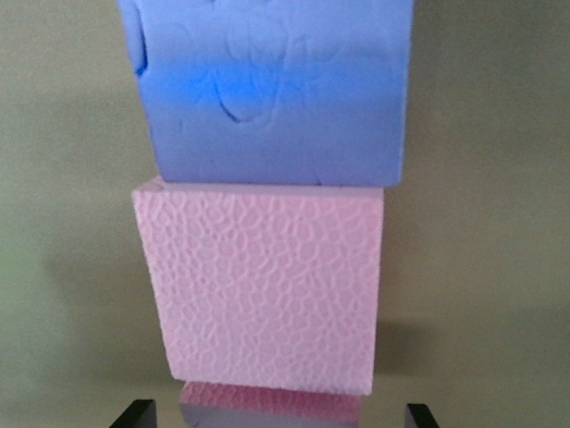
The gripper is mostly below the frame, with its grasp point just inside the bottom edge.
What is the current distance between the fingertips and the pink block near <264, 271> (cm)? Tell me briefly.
Around 8.1 cm, I'd say.
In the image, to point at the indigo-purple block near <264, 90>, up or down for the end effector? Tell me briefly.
Nudge it up.
